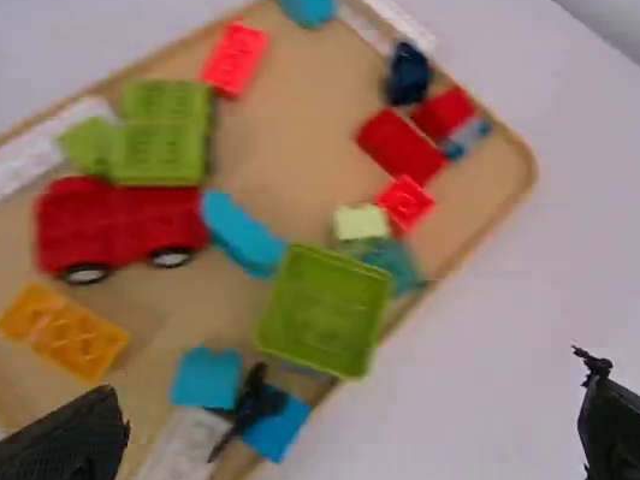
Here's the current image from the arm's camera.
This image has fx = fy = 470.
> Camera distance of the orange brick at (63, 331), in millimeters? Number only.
262
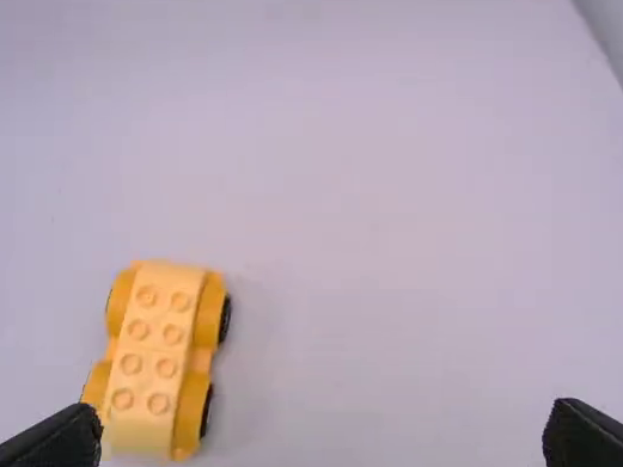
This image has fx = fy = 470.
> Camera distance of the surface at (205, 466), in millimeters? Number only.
234
